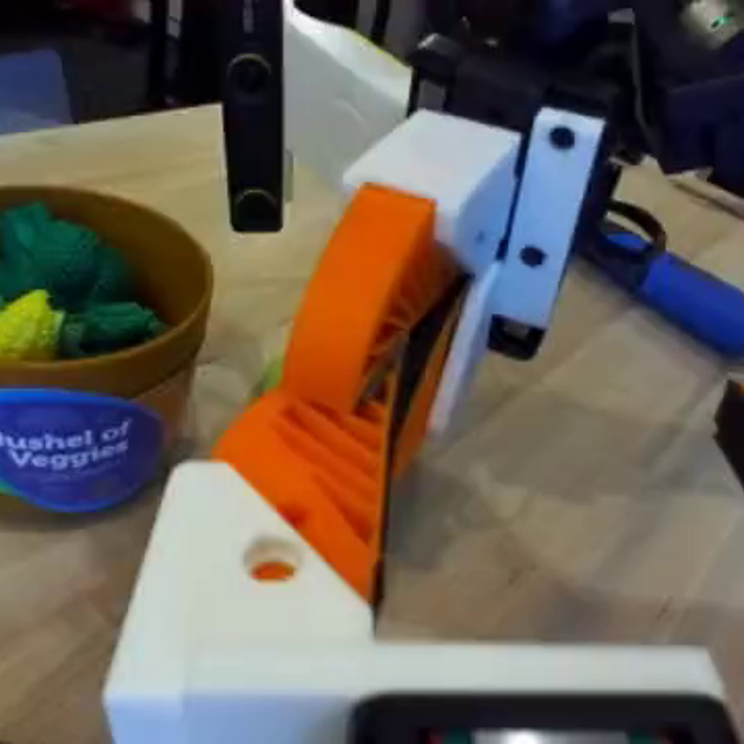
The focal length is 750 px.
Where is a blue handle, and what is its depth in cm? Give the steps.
Pixel: (699, 302)
Edges: (692, 333), (724, 283)
Size in pixels = sqrt((724 - 692)^2 + (333 - 283)^2) = 59 px
True size ≈ 4.5 cm
Depth = focal length * true size / size in pixels = 750 * 4.5 / 59 = 57.2 cm
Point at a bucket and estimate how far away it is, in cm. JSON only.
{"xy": [48, 432], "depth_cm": 28.3}
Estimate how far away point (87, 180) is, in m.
0.581
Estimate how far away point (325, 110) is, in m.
0.294
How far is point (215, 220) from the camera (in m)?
0.579
